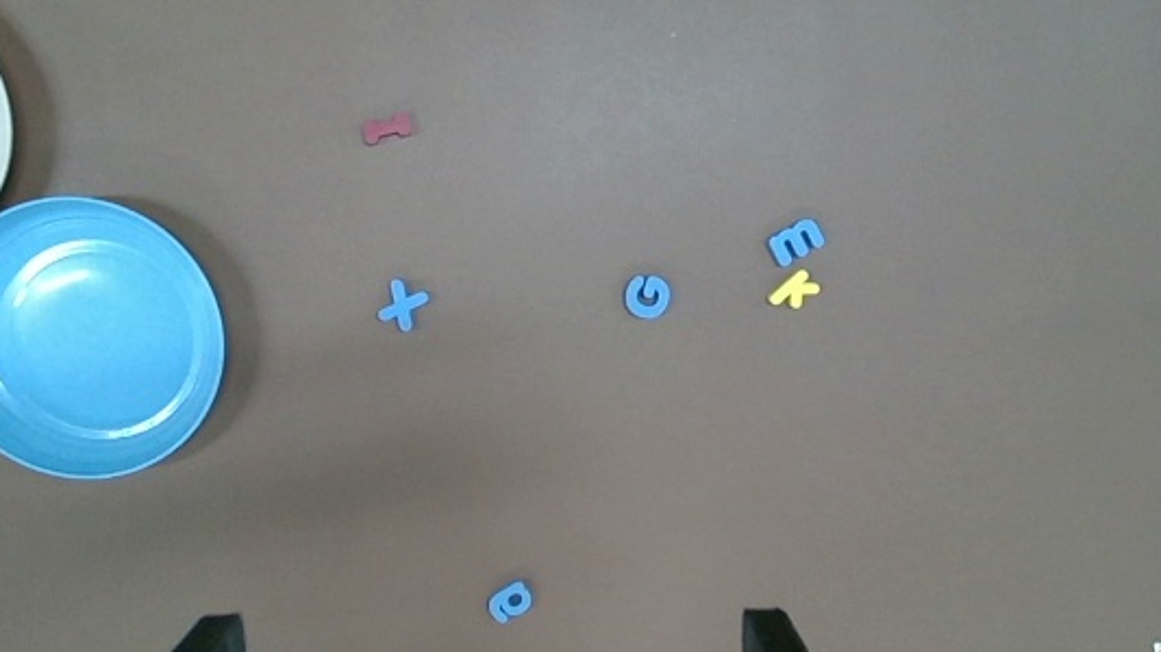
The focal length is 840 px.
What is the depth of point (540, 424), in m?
0.625
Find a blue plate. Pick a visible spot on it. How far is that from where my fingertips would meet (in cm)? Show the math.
Where the fingertips would meet: at (497, 624), depth ≈ 16.4 cm
Blue plate: at (77, 327), depth ≈ 59.3 cm
Ahead = object depth − fingertip depth = 59.3 − 16.4 = 42.9 cm
Right of the fingertips ≈ -32.6 cm
Down from the fingertips ≈ -5.4 cm
Distance = √(ahead² + right² + down²) = √(42.9² + (-32.6)² + (-5.4)²) = 54.2 cm
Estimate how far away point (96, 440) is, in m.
0.601
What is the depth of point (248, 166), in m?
0.587
